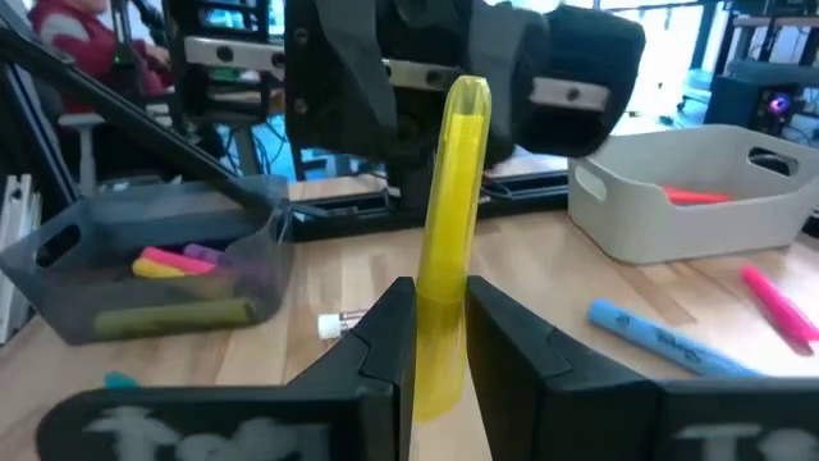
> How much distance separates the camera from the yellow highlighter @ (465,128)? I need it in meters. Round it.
0.09 meters
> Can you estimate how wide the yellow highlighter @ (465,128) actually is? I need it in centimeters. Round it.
1 centimeter
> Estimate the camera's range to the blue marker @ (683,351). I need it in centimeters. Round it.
26 centimeters
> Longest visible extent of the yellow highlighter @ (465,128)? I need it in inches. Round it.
3 inches
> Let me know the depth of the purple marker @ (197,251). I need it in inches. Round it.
16 inches
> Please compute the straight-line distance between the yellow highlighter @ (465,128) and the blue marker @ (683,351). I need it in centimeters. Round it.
26 centimeters
